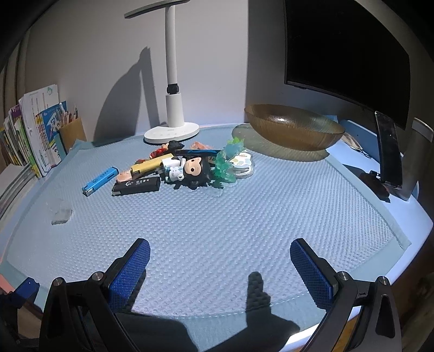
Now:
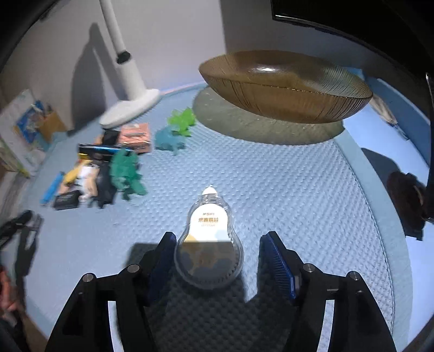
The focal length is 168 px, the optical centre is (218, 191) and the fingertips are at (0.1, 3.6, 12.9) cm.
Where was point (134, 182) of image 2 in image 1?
[228, 172]
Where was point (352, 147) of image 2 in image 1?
[337, 163]
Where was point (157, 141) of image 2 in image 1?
[226, 151]
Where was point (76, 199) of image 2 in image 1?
[157, 184]
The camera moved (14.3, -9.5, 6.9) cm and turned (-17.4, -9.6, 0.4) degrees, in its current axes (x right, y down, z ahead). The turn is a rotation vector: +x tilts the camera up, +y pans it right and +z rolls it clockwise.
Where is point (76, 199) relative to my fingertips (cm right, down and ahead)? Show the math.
Match in image 1: (157, 184)
Lens distortion: too large to triangulate
Depth ≈ 16.9 cm
Right of the camera ≈ -19.5 cm
Down from the camera ≈ 1.2 cm
Offset = (right, down, depth) - fingertips = (-19.5, 1.2, 16.9) - (0.1, 3.6, 12.9) = (-19.6, -2.4, 4.0) cm
If I closed now, would that point be between the fingertips? no
